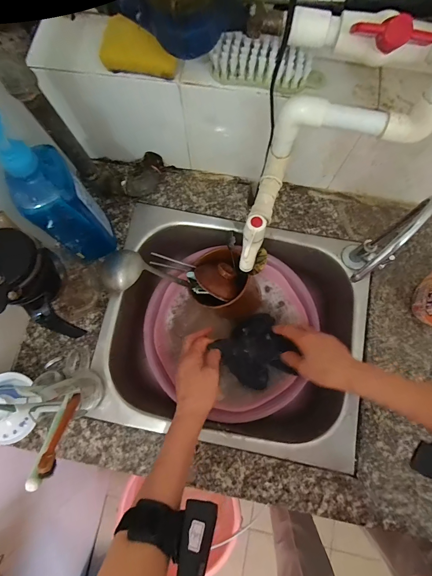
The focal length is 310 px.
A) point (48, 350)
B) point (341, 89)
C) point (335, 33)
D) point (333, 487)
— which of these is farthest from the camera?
point (48, 350)

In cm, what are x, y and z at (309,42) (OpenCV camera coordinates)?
(9.7, -25.5, 31.7)

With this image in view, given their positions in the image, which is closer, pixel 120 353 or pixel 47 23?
pixel 47 23

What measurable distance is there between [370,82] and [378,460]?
0.521m

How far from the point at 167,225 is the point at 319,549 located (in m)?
0.842

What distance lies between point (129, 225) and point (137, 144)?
138 mm

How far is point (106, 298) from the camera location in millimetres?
517

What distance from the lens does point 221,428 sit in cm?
47.2

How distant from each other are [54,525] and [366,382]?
1.066 metres

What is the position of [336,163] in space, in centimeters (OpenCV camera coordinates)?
(19.2, -19.9, 48.8)

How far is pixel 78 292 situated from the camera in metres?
0.509

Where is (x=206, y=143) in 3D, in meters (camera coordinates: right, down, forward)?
(-0.016, -0.238, 0.502)

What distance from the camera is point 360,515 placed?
43.2 centimetres

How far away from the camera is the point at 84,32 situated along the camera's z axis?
16.46 inches

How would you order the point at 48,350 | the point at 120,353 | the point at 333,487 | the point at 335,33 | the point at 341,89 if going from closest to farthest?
1. the point at 335,33
2. the point at 341,89
3. the point at 333,487
4. the point at 48,350
5. the point at 120,353

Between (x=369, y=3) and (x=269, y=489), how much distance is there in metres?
0.597

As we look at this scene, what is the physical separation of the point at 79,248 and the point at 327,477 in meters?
0.507

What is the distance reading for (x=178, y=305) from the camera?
0.600 m

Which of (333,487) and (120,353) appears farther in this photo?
(120,353)

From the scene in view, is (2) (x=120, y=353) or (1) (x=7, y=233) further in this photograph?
(2) (x=120, y=353)

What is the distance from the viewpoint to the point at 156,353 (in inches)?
20.86

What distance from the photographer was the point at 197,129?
0.471m

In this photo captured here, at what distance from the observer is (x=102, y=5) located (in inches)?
12.81
